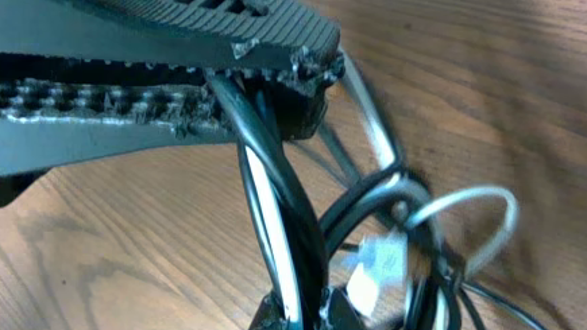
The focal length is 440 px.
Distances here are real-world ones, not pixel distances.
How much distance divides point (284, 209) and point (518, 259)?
192 millimetres

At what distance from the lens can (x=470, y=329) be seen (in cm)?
22.8

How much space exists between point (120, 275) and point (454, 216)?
0.837ft

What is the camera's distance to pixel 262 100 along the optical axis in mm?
88

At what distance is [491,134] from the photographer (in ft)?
0.851

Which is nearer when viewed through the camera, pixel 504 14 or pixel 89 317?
pixel 504 14

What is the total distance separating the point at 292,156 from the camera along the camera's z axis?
31.6 centimetres

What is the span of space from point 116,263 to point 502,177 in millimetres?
291

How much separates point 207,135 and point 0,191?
0.189 ft

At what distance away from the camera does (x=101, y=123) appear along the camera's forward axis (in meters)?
0.088

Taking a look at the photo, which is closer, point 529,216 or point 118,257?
point 529,216

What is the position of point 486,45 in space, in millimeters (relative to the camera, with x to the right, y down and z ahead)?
(124, -77, 281)

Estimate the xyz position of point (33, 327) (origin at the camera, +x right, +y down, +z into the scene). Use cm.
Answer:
(-22.1, 13.9, 36.7)

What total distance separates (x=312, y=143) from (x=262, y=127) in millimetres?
228

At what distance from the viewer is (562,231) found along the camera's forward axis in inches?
8.89

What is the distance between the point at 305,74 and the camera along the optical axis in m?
0.084

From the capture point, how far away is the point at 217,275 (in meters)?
0.307

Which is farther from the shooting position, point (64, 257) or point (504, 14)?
point (64, 257)

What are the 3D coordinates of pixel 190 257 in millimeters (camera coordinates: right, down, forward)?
(-76, 69, 322)

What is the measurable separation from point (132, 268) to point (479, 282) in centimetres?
25.2

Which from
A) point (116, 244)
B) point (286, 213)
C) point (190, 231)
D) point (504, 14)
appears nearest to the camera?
point (286, 213)

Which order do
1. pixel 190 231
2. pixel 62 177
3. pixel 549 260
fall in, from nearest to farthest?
pixel 549 260 < pixel 190 231 < pixel 62 177

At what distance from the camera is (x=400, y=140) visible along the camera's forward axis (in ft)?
0.929
